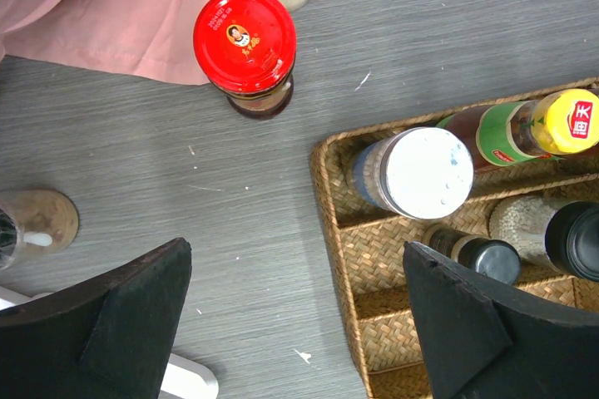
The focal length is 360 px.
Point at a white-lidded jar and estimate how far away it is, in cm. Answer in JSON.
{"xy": [411, 174], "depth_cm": 21.9}
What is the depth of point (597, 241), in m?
0.268
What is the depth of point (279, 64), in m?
0.229
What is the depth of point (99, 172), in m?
0.362
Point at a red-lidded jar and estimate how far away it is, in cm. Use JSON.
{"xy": [244, 28], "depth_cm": 22.5}
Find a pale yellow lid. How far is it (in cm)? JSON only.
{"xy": [567, 128], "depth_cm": 18.1}
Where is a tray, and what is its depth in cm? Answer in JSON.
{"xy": [368, 307], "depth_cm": 34.2}
